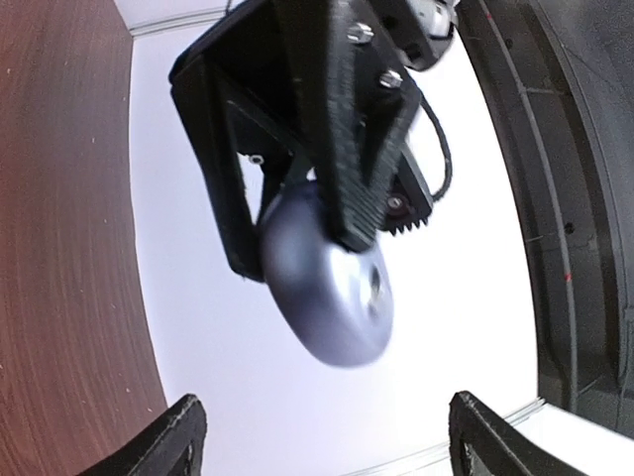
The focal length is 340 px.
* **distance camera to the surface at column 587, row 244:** 2015 mm
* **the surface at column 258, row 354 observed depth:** 666 mm
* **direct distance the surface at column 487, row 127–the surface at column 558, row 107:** 2030 mm
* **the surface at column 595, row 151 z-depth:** 1868 mm
